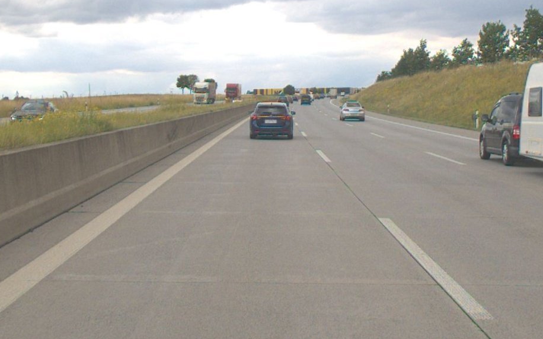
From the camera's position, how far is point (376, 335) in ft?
21.1

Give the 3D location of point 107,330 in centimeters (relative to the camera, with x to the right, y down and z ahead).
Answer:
(-111, 103, 657)

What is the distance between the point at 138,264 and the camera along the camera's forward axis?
361 inches

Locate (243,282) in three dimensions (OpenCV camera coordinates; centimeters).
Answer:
(-23, 91, 824)

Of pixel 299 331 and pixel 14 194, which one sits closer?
pixel 299 331

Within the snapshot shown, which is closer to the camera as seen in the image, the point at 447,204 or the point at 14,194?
the point at 14,194

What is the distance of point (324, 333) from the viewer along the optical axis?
6502 millimetres

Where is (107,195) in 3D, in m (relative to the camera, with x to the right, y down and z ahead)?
(-2.66, 0.40, 15.68)

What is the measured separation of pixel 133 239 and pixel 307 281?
10.1 ft

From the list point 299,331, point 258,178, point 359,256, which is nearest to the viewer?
point 299,331

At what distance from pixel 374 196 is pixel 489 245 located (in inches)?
211

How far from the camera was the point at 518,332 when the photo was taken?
21.6 feet

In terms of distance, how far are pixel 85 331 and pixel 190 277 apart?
2.06 m

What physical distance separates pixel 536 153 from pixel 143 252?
44.3ft

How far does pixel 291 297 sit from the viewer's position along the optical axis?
7753mm

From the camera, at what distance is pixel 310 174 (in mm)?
20137

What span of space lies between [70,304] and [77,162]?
298 inches

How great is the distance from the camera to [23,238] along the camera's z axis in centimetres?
1071

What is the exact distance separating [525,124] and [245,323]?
17599mm

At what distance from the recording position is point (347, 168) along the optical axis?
2220 centimetres

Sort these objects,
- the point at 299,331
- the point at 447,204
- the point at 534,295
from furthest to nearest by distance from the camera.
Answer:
the point at 447,204 → the point at 534,295 → the point at 299,331

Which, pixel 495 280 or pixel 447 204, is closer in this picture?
pixel 495 280

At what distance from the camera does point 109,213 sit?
43.4 feet
